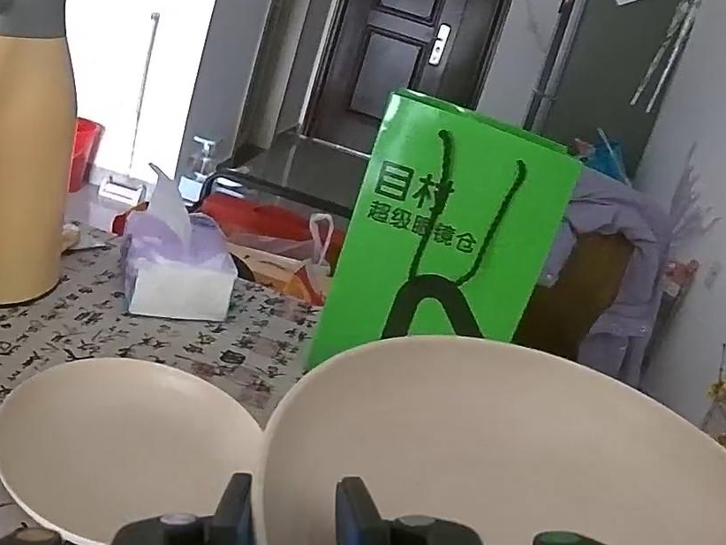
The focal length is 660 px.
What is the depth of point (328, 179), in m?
4.138
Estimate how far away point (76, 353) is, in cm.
59.0
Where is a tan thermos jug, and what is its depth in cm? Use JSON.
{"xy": [9, 85], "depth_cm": 52.2}
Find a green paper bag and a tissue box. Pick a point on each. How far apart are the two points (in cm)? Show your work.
Green paper bag: pixel (465, 196), depth ≈ 56.9 cm
Tissue box: pixel (176, 276), depth ≈ 66.6 cm
Gap across the image ≈ 28.2 cm
Depth gap = 66.6 - 56.9 = 9.7 cm
Total distance = √(gap across the image² + depth gap²) = √(28.2² + 9.7²) = 29.8 cm
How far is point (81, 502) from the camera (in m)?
0.440
